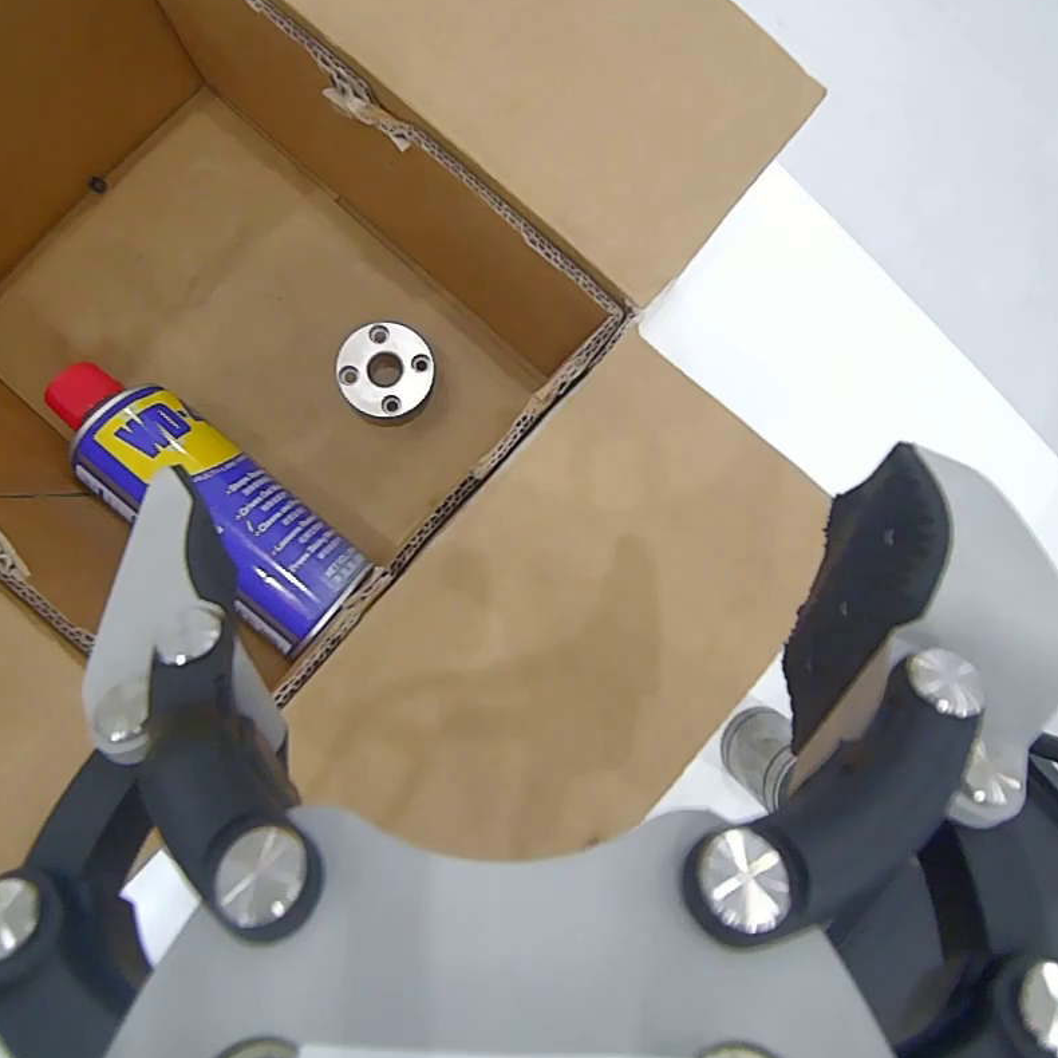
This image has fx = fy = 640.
will need to grip the round metal flange seen at (383, 366), how wide is it 2.3 inches.
hey which is further back, the round metal flange seen at (383, 366) or the box The round metal flange.
